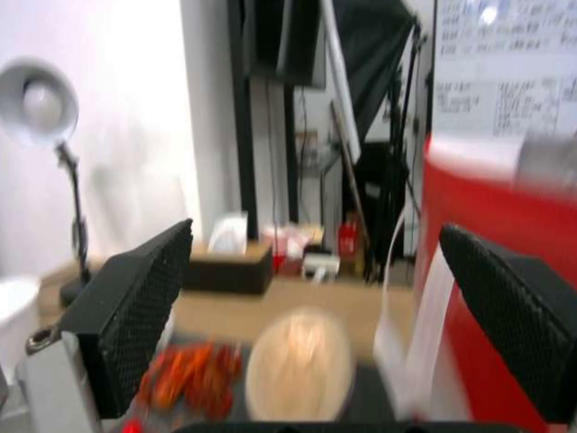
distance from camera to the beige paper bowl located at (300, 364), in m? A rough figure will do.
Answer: 0.50
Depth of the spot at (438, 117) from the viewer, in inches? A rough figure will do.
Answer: 86
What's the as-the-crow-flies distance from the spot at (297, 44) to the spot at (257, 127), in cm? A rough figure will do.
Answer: 28
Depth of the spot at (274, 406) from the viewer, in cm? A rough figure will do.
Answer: 46
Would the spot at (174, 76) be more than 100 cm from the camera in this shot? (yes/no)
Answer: no
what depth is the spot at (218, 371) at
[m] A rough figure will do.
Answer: 0.52
